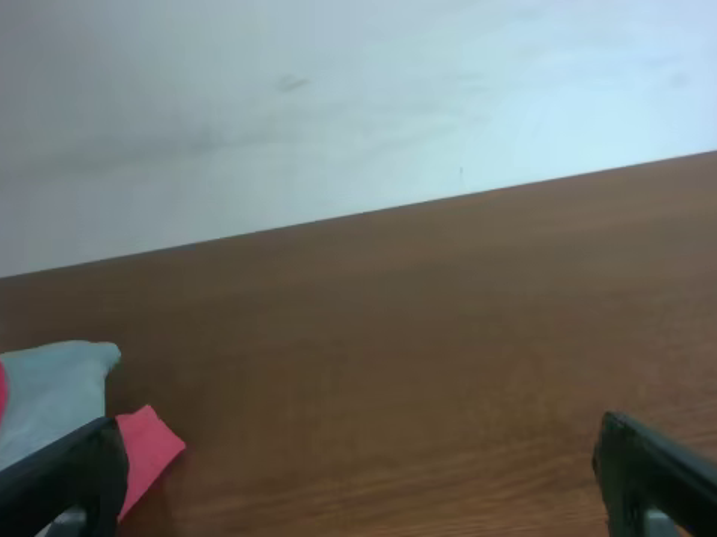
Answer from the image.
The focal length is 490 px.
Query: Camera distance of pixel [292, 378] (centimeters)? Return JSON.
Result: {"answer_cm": 37.4}
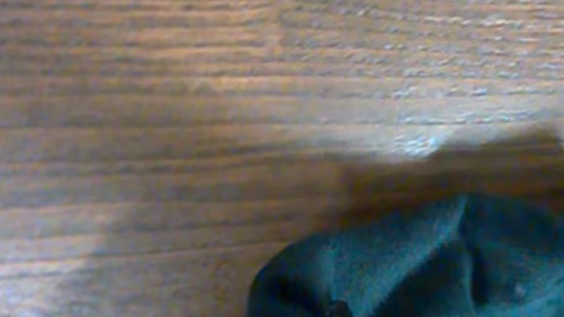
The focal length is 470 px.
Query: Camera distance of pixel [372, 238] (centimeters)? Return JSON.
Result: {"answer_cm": 12.2}
